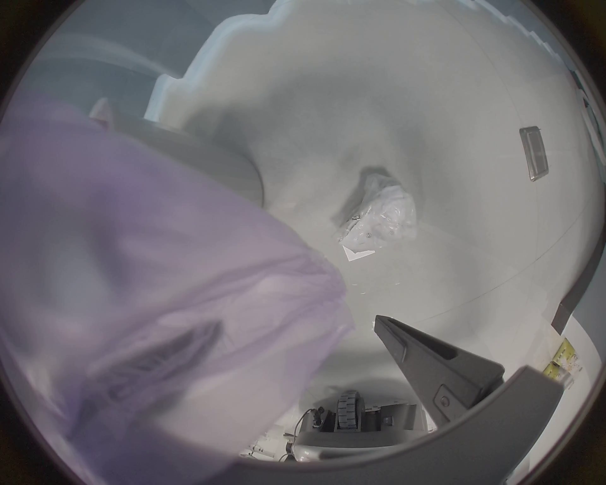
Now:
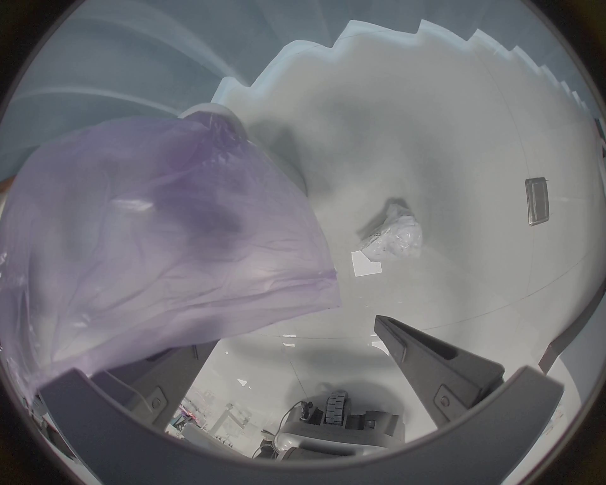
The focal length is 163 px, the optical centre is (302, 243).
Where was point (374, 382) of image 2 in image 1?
[384, 377]
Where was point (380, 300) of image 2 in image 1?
[374, 296]
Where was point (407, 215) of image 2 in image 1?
[392, 185]
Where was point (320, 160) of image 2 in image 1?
[272, 139]
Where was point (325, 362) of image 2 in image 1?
[327, 367]
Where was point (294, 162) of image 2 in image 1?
[243, 148]
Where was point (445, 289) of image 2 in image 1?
[450, 268]
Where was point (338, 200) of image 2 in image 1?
[302, 183]
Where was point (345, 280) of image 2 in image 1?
[329, 278]
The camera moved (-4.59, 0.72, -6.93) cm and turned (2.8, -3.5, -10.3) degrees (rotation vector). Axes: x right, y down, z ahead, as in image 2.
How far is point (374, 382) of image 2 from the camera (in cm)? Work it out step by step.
In image 1: (384, 377)
Lens distortion: too large to triangulate
Estimated depth ≈ 41.8 cm
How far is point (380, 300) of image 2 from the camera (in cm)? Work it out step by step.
In image 1: (374, 296)
Lens distortion: too large to triangulate
Estimated depth ≈ 36.4 cm
